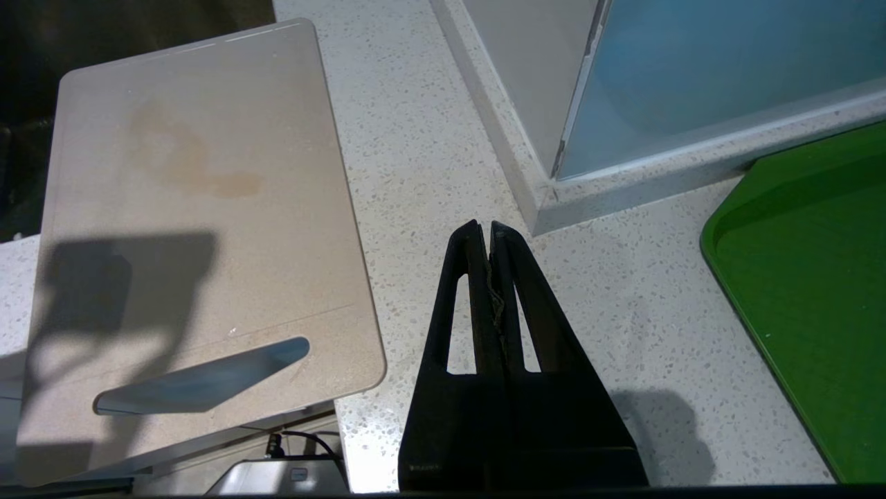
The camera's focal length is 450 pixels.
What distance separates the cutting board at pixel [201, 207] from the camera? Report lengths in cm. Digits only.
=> 39.7
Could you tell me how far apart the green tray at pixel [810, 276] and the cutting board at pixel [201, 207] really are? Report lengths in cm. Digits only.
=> 50.7
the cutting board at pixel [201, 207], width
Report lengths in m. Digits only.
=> 0.273
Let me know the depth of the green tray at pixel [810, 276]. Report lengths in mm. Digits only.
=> 342
